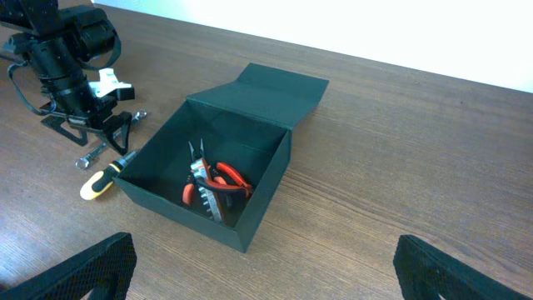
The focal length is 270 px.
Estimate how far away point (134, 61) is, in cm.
70.9
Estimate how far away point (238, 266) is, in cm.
37.4
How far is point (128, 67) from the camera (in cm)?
69.0
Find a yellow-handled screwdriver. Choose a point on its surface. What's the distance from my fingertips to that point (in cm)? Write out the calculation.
Where the fingertips would meet: pixel (263, 248), depth ≈ 9.5 cm
Yellow-handled screwdriver: pixel (98, 183), depth ≈ 43.7 cm
Ahead = object depth - fingertip depth = 43.7 - 9.5 = 34.2 cm
Right of the fingertips ≈ -26.9 cm
Down from the fingertips ≈ 2.2 cm
Total distance = √(ahead² + right² + down²) = √(34.2² + (-26.9)² + 2.2²) = 43.6 cm
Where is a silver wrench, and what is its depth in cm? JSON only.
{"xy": [84, 162], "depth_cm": 49.5}
